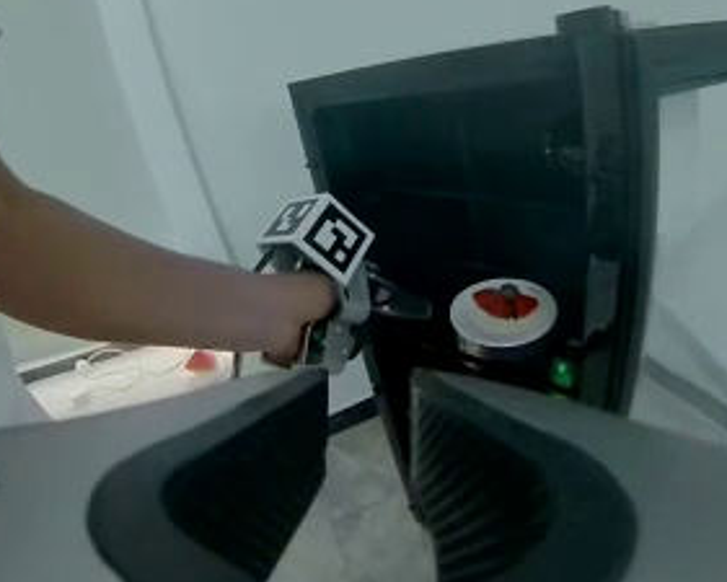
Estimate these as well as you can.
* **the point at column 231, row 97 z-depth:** 77.4 cm
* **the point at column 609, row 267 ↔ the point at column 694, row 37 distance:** 16.4 cm
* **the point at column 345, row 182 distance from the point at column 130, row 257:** 31.9 cm
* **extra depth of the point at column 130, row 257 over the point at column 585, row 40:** 9.9 cm
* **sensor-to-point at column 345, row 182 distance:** 52.2 cm
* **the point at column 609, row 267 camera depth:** 25.1 cm
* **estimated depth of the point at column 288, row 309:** 35.3 cm
